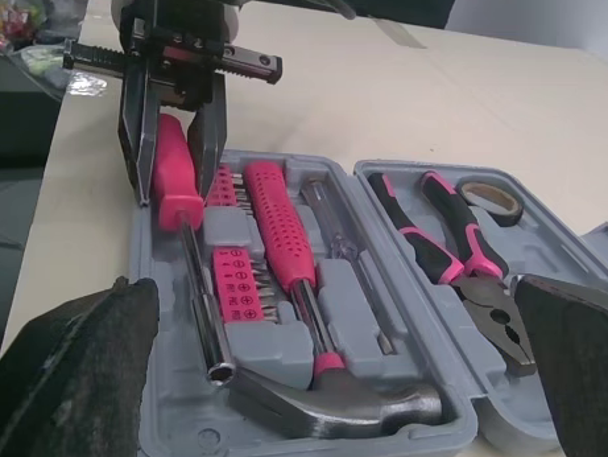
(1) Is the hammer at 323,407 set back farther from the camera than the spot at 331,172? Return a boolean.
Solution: False
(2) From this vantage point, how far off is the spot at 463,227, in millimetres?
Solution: The depth is 287 mm.
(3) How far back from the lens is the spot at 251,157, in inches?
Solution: The spot at 251,157 sits about 11.9 in away.
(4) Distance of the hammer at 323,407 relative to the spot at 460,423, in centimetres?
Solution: My estimate is 4.8 cm.
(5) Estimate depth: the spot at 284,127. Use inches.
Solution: The spot at 284,127 sits about 15.6 in away.
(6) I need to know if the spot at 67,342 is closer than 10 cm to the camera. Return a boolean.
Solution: True
